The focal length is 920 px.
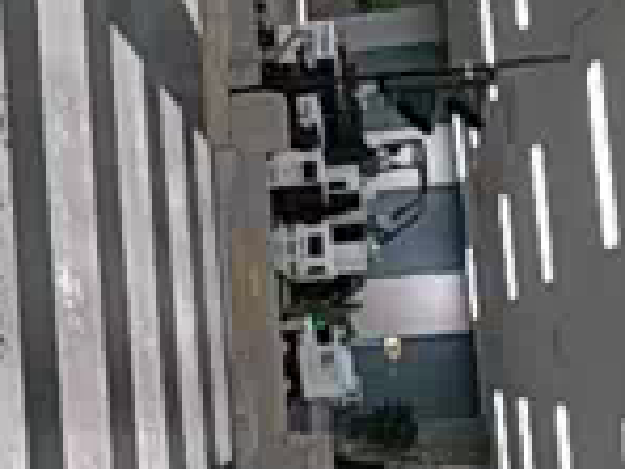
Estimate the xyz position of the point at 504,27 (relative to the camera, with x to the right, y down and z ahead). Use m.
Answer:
(1.848, -2.015, 9.596)

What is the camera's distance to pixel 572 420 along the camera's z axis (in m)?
7.930

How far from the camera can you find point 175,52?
5.585 meters

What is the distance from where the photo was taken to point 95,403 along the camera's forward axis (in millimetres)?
3389

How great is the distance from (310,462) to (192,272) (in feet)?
6.577

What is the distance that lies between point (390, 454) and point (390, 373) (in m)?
1.120

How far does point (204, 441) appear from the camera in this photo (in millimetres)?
5263

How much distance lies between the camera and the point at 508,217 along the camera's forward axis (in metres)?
9.982

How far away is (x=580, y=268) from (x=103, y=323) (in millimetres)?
4640

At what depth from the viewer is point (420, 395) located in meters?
12.861

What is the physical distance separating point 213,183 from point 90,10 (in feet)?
8.820

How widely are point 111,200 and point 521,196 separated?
622.4cm

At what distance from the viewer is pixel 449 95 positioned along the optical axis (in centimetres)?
651.0

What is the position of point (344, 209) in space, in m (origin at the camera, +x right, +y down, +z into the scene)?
(0.293, -0.243, 9.622)

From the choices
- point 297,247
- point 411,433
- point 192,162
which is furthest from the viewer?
point 411,433

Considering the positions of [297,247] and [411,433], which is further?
[411,433]

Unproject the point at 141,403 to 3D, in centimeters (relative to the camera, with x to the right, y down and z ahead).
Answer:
(-77.2, 76.0, 402.6)

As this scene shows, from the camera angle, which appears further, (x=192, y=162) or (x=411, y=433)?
(x=411, y=433)

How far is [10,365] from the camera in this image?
264.0cm

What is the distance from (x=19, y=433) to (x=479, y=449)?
10.771 metres

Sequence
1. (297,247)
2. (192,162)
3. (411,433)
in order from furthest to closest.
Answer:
(411,433) → (297,247) → (192,162)

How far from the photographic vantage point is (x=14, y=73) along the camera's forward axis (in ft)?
9.665
